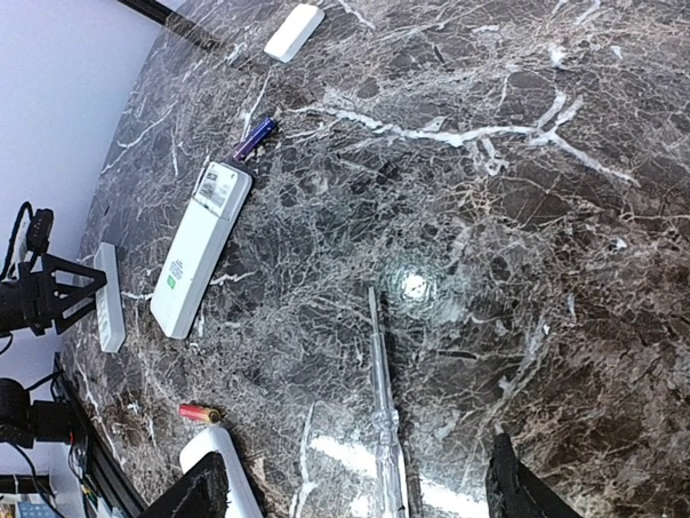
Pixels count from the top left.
After going 50 centimeters forward, am I still short of the blue-purple battery seen at (254, 137)? Yes or no?
No.
tell me up or down in the wrist image to point at the blue-purple battery seen at (254, 137)
Up, in the image.
The orange-red battery seen at (197, 413): nearer than 30 centimeters to the end effector's fingertips? Yes or no?
Yes.
